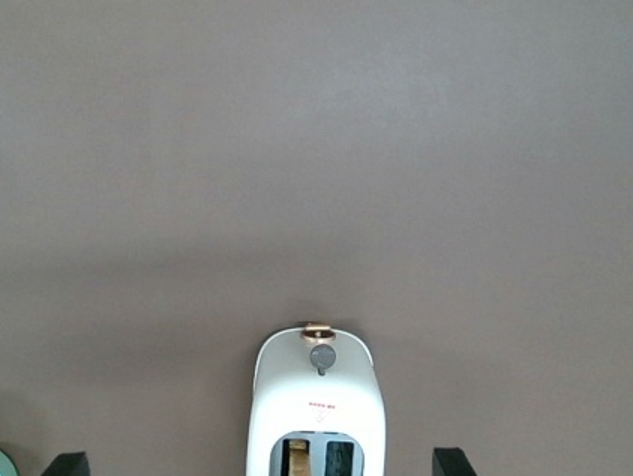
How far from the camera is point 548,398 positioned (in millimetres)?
704

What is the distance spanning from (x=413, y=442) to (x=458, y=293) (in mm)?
194

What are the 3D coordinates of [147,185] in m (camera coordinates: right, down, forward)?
(-0.193, -0.060, 0.658)

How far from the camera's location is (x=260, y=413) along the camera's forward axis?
1.784 ft

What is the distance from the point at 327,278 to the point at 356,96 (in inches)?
8.17

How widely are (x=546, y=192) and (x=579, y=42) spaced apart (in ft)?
0.541

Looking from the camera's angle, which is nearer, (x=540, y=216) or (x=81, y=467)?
(x=81, y=467)

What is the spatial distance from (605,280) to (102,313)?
1.943 feet

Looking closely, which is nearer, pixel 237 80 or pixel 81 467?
pixel 81 467

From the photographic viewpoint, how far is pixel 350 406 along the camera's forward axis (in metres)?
0.537

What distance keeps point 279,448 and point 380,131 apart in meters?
0.351

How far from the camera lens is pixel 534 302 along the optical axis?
68.5cm

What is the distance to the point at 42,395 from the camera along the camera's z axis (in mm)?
698

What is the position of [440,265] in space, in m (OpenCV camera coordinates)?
(0.143, 0.032, 0.676)

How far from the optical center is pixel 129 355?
0.691 m

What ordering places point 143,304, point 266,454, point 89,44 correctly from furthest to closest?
point 143,304 > point 89,44 > point 266,454

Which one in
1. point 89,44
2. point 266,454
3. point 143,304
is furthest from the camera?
point 143,304

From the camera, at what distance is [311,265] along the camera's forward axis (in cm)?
67.5

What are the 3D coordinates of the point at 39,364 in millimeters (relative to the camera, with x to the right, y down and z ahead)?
(-337, 154, 692)

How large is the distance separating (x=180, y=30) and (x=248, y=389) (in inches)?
16.53

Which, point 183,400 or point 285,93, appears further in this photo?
point 183,400

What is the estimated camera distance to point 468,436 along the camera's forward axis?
28.00 inches

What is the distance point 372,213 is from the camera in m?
0.666
